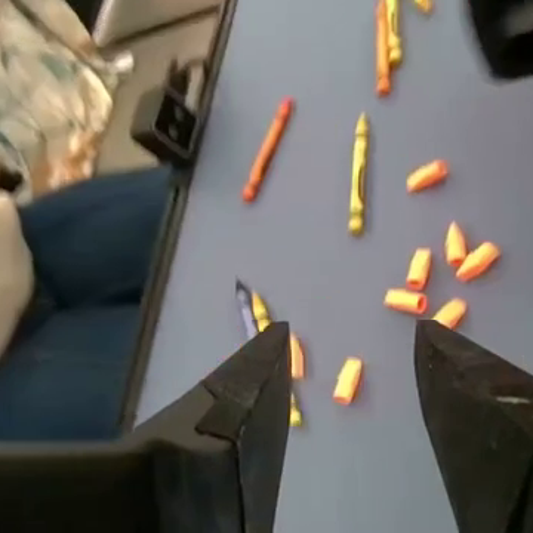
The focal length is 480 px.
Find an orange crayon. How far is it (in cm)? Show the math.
Pixel: (427, 176)
Opposite edges: (408, 186), (446, 167)
Apparent span = √((446 − 408)² + (186 − 167)²) = 42 px
Actual span ≈ 2.6 cm
Depth = focal length × actual span ÷ apparent span = 480 × 2.6 ÷ 42 = 29.7 cm
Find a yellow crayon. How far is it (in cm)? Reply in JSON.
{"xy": [356, 224], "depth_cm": 30.8}
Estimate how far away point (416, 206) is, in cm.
30.1
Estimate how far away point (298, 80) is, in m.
0.39
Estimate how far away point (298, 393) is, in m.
0.29
